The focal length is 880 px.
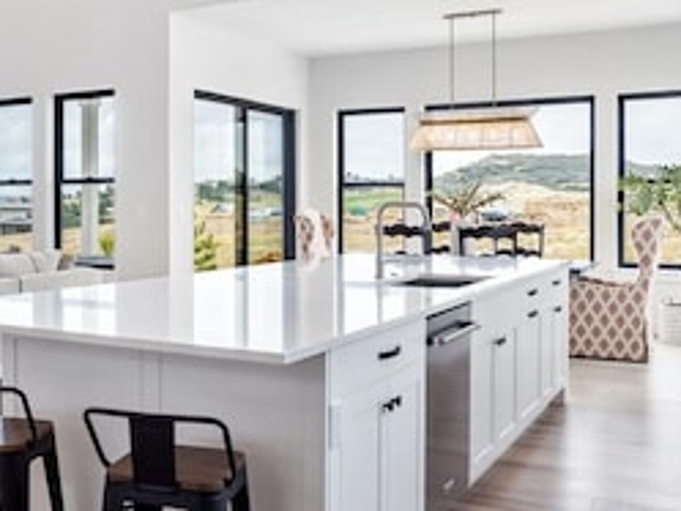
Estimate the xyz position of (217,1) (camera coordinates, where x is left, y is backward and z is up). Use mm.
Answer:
(1012, -7056, 2055)

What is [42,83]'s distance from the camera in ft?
25.8

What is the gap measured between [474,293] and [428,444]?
2.03ft

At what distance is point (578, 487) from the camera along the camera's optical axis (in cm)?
385

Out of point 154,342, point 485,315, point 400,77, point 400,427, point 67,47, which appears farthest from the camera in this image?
point 400,77

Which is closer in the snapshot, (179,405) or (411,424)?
(179,405)

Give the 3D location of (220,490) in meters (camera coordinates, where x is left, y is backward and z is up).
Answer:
(0.27, -1.95, -0.52)

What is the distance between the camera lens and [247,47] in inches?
333

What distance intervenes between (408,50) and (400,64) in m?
0.16

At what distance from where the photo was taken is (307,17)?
754 centimetres

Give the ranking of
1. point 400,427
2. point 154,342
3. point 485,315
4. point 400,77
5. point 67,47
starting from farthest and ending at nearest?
point 400,77 > point 67,47 > point 485,315 > point 400,427 > point 154,342

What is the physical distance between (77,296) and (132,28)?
503cm

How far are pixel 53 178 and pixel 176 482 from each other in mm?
6603

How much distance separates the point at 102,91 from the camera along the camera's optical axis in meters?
7.59

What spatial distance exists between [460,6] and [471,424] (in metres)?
4.64

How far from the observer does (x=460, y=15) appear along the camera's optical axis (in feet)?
24.8

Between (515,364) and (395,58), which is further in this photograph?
(395,58)

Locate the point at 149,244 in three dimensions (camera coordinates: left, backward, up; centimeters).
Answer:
(166, -744, 9)

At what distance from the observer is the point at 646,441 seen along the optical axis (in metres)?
4.64

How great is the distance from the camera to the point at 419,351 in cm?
285

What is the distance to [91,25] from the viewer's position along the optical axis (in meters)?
7.58

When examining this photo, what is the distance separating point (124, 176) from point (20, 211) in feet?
4.94
